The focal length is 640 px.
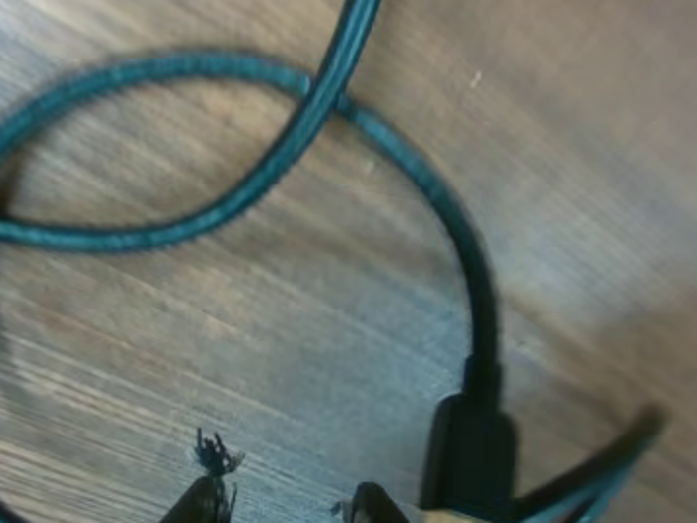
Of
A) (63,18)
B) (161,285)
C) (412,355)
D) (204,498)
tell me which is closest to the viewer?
(204,498)

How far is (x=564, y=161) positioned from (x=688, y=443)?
0.371ft

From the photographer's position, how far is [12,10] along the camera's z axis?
11.9cm

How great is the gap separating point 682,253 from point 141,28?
0.520ft

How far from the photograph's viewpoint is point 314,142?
14.6 centimetres

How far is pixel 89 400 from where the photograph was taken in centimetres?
14.5

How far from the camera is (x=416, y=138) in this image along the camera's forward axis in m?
0.15

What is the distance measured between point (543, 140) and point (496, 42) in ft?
0.09

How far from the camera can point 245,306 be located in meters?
0.15

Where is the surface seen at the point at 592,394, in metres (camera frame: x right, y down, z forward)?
(0.073, 0.040, 0.196)

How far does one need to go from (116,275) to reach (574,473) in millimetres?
152

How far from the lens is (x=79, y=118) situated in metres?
0.13

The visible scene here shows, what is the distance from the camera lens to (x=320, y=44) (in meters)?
0.14

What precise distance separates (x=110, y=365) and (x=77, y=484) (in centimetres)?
3.3

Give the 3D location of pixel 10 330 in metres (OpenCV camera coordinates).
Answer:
(-0.075, 0.015, 0.135)

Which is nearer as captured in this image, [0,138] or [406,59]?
[0,138]

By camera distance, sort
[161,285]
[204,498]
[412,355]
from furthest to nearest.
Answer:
[412,355] > [161,285] > [204,498]

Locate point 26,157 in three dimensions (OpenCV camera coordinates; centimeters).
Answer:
(-6.6, -2.1, 12.7)

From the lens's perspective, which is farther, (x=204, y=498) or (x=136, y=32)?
(x=136, y=32)

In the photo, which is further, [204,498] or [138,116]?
[138,116]

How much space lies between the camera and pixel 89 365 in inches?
5.61

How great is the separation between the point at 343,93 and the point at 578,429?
0.413 feet

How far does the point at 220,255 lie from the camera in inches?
5.74
